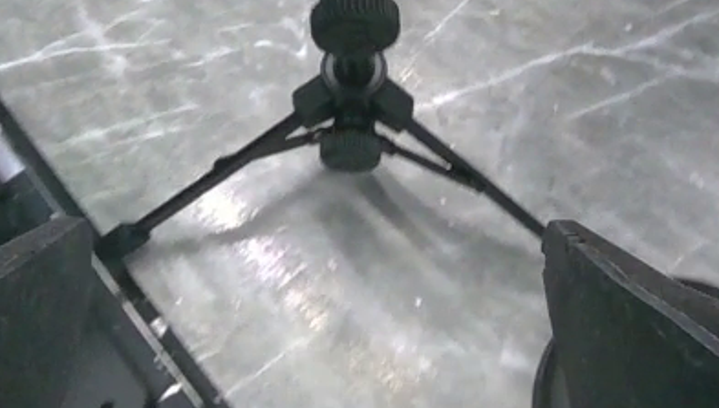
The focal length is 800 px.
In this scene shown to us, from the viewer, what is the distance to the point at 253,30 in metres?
0.36

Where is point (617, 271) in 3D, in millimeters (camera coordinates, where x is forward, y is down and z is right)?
(113, 9, 36)

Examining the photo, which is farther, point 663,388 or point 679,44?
point 679,44

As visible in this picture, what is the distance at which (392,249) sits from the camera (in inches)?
12.94

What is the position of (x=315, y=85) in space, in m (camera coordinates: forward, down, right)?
(0.272, -0.041, -0.015)

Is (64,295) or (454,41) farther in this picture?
(454,41)

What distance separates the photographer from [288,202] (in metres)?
0.34

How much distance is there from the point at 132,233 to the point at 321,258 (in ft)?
0.25

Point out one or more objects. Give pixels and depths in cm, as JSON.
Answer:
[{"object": "tripod legs", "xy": [344, 132], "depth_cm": 27.4}]

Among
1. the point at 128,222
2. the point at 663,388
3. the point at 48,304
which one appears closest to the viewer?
the point at 663,388

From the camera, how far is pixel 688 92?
1.170 feet

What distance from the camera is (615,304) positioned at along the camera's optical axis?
0.360 feet

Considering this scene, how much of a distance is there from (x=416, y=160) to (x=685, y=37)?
0.476 ft

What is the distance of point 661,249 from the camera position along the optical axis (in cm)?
33.0

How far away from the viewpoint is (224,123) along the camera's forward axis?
0.35m

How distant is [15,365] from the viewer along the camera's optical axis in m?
0.12

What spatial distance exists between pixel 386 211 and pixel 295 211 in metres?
0.04

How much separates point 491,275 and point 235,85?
140 millimetres
